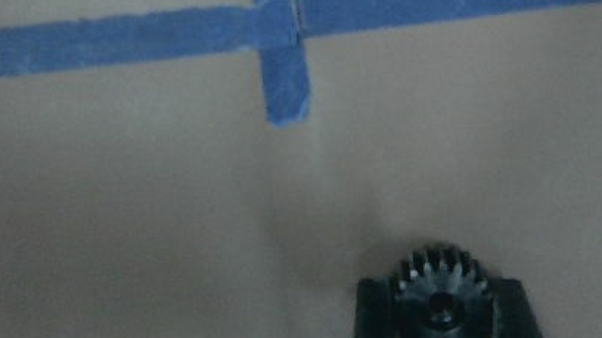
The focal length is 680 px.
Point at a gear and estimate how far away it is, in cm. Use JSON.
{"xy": [438, 284], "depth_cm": 14.8}
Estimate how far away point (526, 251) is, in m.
0.16
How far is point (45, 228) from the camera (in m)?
0.15
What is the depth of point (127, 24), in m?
0.14
